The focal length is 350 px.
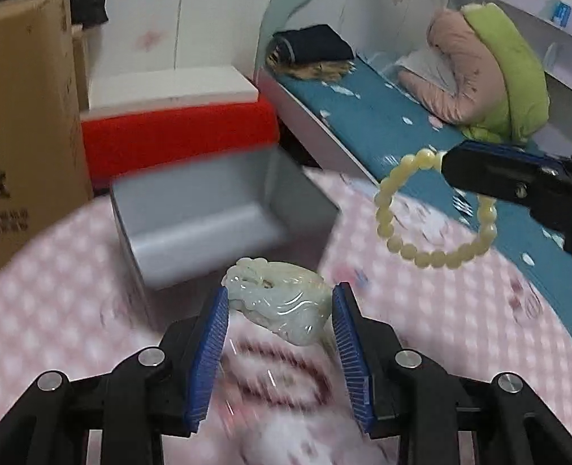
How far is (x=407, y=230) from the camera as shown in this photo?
0.351 meters

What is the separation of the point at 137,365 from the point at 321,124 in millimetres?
1160

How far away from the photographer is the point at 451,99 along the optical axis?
128.4 cm

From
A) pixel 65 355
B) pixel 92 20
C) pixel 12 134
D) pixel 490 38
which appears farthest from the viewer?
pixel 490 38

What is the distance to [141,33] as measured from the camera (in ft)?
3.846

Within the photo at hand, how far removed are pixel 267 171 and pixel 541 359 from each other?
0.322m

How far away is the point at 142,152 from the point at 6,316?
1.095m

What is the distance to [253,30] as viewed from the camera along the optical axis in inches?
54.30

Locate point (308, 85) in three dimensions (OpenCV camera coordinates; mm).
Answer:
(91, -587, 1315)

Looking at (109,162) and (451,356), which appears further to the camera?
(109,162)

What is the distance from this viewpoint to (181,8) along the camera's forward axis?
1.169 metres

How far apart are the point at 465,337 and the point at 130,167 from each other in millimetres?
1239

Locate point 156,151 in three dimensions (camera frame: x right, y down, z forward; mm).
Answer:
(-481, -296, 1209)

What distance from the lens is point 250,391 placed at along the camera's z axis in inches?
8.36

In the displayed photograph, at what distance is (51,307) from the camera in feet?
0.718

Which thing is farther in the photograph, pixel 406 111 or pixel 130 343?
pixel 406 111

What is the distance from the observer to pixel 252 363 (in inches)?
8.98
